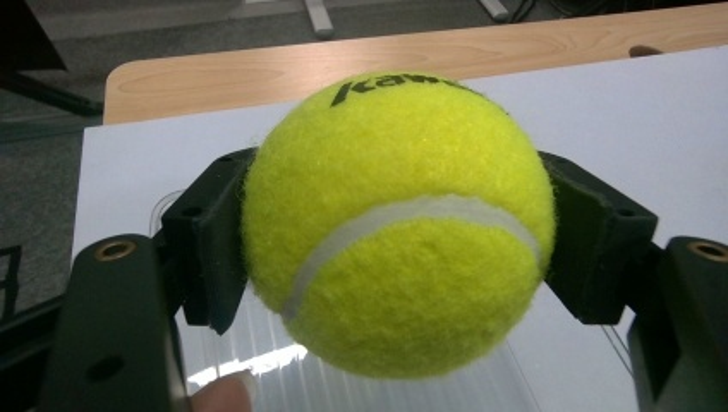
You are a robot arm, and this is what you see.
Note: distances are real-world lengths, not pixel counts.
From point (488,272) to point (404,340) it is 2.1 cm.
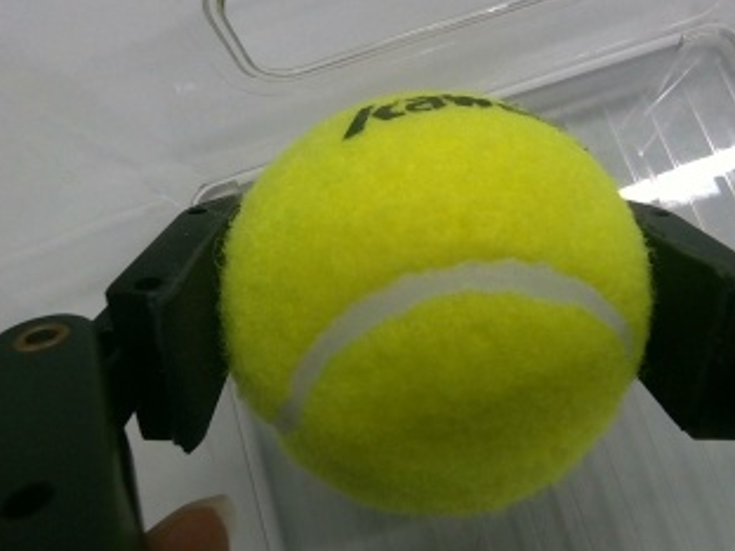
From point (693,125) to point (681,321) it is 6.9 cm.
